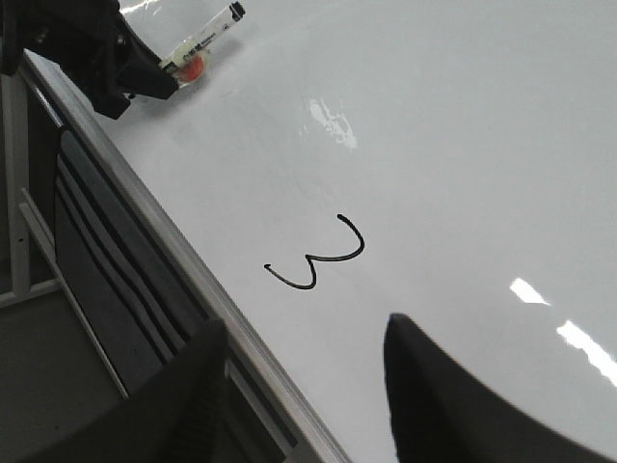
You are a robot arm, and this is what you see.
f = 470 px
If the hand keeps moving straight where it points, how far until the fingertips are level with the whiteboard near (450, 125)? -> about 25.3 cm
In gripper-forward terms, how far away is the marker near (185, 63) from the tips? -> about 36.3 cm
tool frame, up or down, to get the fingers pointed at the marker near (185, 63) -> up
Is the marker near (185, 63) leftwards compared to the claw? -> yes
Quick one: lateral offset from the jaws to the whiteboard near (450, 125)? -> right 10.5 cm
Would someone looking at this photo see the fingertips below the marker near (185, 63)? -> yes
